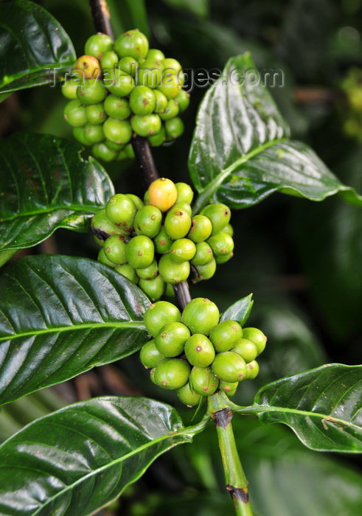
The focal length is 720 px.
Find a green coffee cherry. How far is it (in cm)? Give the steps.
Position in the image: (160, 316)
Edge pixels: (145, 326), (176, 307)
Span in the image = √((176 − 145)² + (326 − 307)²) = 36 px
Actual span ≈ 1.4 cm
Distance from the camera = focal length × actual span / span in the image = 720 × 1.4 / 36 = 28.0 cm
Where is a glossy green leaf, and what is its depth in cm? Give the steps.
Position in the image: (239, 310)
Edge pixels: (220, 321), (253, 301)
Span in the image = √((253 − 220)² + (321 − 301)²) = 39 px
Actual span ≈ 1.5 cm
Distance from the camera = focal length × actual span / span in the image = 720 × 1.5 / 39 = 27.7 cm
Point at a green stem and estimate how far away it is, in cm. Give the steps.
Position in the image: (229, 454)
Edge pixels: (216, 394), (244, 514)
Span in the image = √((244 − 216)² + (514 − 394)²) = 123 px
Actual span ≈ 4.7 cm
Distance from the camera = focal length × actual span / span in the image = 720 × 4.7 / 123 = 27.5 cm
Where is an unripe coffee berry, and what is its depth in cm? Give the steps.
Position in the image: (172, 339)
Edge pixels: (161, 352), (183, 324)
Span in the image = √((183 − 161)² + (352 − 324)²) = 36 px
Actual span ≈ 1.3 cm
Distance from the camera = focal length × actual span / span in the image = 720 × 1.3 / 36 = 26.0 cm
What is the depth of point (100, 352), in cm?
28.9
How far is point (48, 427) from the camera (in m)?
0.270
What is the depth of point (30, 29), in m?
0.318
